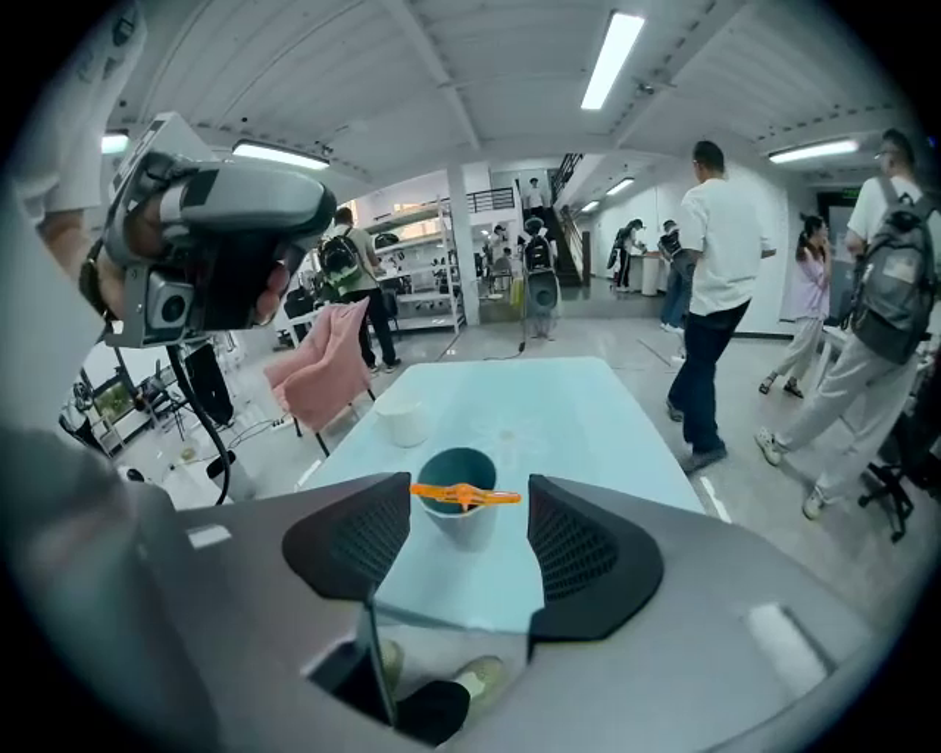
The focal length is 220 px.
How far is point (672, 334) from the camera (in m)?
2.345
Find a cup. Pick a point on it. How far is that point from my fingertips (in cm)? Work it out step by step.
Where the fingertips would meet: at (457, 474), depth ≈ 10.7 cm
Cup: at (403, 419), depth ≈ 39.1 cm
Ahead = object depth - fingertip depth = 39.1 - 10.7 = 28.4 cm
Right of the fingertips ≈ -11.6 cm
Down from the fingertips ≈ 3.7 cm
Total distance = √(ahead² + right² + down²) = √(28.4² + (-11.6)² + 3.7²) = 30.9 cm
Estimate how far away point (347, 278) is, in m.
1.884
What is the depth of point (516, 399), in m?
0.507
